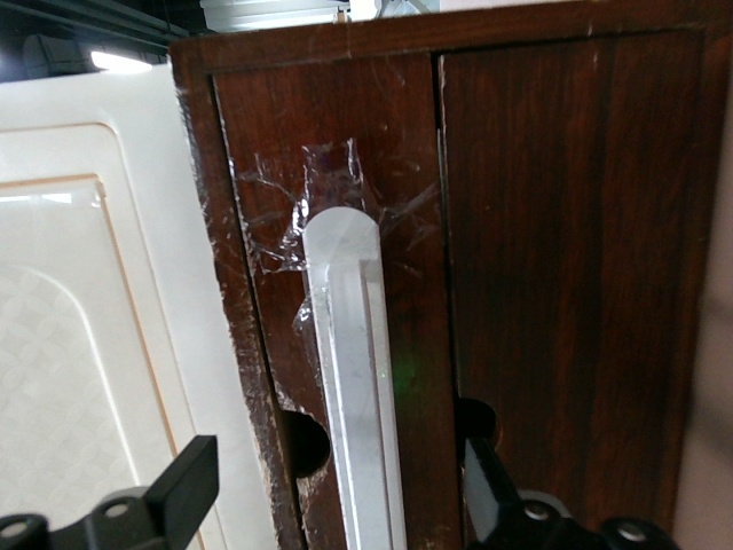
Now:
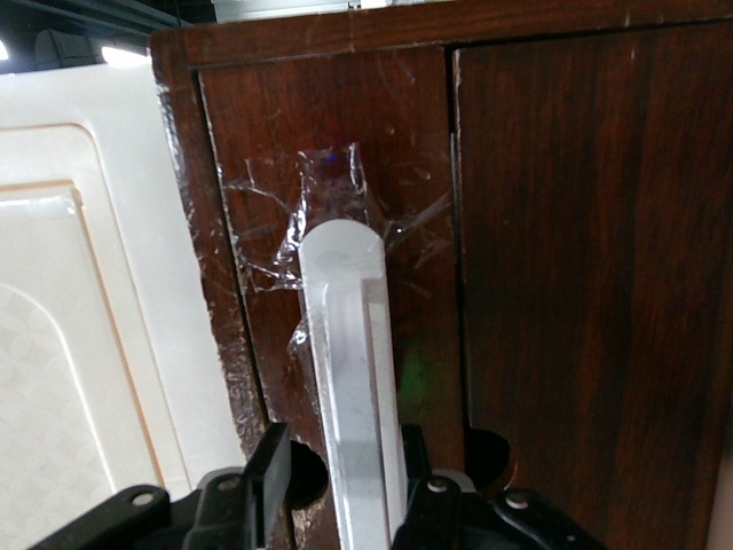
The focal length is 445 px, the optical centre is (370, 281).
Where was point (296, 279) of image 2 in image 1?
[300, 261]
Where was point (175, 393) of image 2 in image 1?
[189, 370]
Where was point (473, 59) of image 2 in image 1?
[456, 63]
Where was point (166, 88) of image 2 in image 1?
[184, 91]
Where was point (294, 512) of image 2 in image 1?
[299, 480]
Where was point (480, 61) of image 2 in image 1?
[462, 65]
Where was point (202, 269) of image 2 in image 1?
[215, 253]
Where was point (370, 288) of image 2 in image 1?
[367, 268]
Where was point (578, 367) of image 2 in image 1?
[556, 339]
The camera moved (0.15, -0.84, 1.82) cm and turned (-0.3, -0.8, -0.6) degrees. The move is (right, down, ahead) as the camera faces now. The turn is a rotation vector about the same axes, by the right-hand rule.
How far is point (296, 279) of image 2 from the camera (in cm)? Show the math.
In image 1: (300, 261)
Lens distortion: small
Corrected for the turn = (300, 261) rotated by (0.3, 0.8, 0.6) degrees = (307, 258)
Shift in y = 258 - 279 = -21 px
Pixels from centre = 258 - 281 = -23 px
Depth = (focal length × move down - pixels from centre × move ahead) / shift = (445 × (-0.84) - (-23) × 1.82) / (-21) = (-373.8 - (-41.86)) / (-21) = -331.94 / (-21) = 15.8 cm
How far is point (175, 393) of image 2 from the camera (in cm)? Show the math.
In image 1: (189, 370)
Lens distortion: small
Corrected for the turn = (189, 370) rotated by (0.3, 0.8, 0.6) degrees = (195, 365)
Shift in y = 365 - 393 = -28 px
Pixels from centre = 365 - 281 = 84 px
Depth = (focal length × move down - pixels from centre × move ahead) / shift = (445 × (-0.84) - 84 × 1.82) / (-28) = (-373.8 - 152.88) / (-28) = -526.68 / (-28) = 18.8 cm
